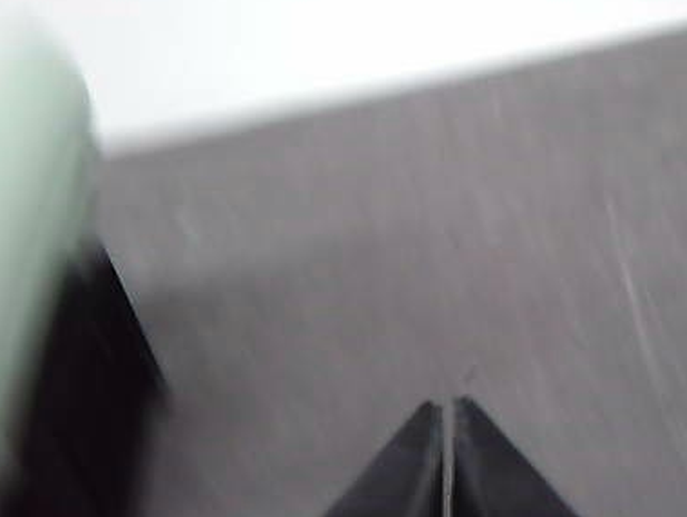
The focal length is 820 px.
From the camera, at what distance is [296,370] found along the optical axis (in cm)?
40.7

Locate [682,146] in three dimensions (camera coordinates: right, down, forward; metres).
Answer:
(0.221, -0.073, 0.514)

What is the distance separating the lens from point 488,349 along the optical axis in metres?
0.38

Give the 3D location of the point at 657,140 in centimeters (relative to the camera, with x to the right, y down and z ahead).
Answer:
(21.0, -7.9, 53.0)

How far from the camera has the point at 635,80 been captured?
62.9 centimetres

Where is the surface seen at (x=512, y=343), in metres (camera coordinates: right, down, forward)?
(0.079, 0.041, 0.382)

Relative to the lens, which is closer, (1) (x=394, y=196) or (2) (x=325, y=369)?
(2) (x=325, y=369)

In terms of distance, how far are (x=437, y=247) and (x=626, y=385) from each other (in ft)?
0.54

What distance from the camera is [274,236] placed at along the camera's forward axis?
0.54 meters

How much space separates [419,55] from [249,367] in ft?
1.27

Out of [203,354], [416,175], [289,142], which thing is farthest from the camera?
[289,142]

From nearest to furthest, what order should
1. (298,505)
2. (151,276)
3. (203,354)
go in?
1. (298,505)
2. (203,354)
3. (151,276)

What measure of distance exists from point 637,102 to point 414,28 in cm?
20.7

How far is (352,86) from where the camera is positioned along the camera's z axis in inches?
28.37

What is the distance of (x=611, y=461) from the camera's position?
1.002 feet

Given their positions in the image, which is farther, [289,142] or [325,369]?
[289,142]

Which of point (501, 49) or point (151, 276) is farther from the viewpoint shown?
point (501, 49)

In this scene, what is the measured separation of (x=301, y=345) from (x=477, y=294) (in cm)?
9.4

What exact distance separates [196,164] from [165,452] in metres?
0.34

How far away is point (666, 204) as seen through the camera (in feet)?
1.50

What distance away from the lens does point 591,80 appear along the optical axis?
0.65m

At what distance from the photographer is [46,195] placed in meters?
0.28

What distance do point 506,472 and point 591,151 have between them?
0.47 metres
